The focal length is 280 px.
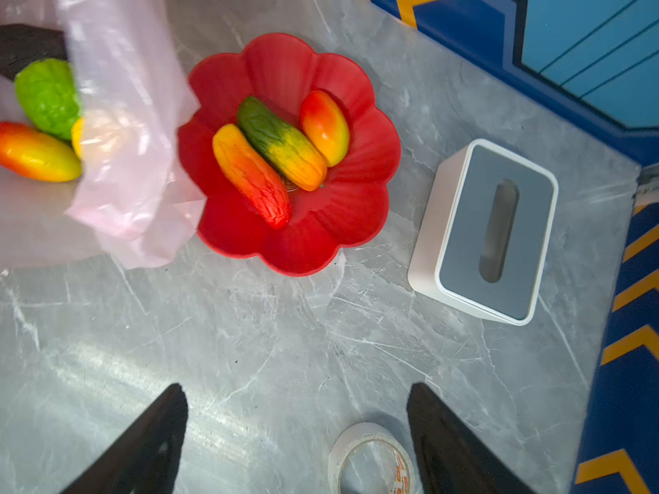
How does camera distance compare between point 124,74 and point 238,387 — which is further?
point 238,387

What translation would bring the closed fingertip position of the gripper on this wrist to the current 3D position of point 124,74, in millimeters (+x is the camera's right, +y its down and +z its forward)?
(-93, -130, 34)

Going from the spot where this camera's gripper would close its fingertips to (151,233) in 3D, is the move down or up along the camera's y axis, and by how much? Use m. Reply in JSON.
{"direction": "up", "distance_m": 0.056}

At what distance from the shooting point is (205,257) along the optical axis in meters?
0.311

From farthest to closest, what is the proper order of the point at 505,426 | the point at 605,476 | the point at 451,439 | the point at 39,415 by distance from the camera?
the point at 605,476
the point at 505,426
the point at 39,415
the point at 451,439

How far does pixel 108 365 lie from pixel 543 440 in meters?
0.535

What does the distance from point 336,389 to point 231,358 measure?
12.8cm

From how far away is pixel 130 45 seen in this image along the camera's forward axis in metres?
0.126

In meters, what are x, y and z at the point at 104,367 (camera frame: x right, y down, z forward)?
(-0.241, 0.121, 0.276)

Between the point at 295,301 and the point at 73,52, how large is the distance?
0.272 m

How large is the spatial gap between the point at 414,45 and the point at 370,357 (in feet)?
1.345

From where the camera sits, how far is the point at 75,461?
26.3 centimetres

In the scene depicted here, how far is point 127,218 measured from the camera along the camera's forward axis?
147mm

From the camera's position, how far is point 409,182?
384 millimetres

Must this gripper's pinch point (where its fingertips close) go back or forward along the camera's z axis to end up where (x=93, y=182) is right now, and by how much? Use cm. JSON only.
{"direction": "forward", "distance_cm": 5.0}

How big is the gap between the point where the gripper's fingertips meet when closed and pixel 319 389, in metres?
0.258

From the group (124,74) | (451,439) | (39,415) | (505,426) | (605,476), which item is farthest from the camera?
(605,476)

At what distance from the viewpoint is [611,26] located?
36.2cm

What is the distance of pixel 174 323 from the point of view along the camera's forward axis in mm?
297

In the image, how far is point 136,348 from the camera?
0.286 m

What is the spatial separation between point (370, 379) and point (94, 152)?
0.337 meters

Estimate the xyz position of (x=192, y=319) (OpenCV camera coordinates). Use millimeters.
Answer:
(-156, 77, 302)

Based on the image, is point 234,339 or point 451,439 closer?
point 451,439

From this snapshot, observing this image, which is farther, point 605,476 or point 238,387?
point 605,476

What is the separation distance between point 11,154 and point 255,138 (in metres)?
0.238

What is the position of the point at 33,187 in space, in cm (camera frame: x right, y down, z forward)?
(-33.2, -6.3, 27.5)

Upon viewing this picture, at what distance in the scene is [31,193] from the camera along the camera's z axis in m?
0.274
